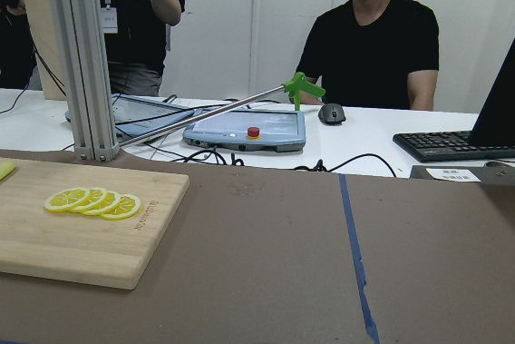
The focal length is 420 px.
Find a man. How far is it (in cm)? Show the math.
Position in the image: (373, 48)
Opposite edges: (305, 46), (438, 53)
Size in pixels = √((438 − 305)² + (53 − 46)²) = 133 px
Actual size ≈ 48.6 cm
Depth = focal length × actual size / size in pixels = 420 × 48.6 / 133 = 153.5 cm
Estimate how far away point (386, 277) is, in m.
0.462
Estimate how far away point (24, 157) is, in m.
0.695
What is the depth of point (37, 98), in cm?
132.5
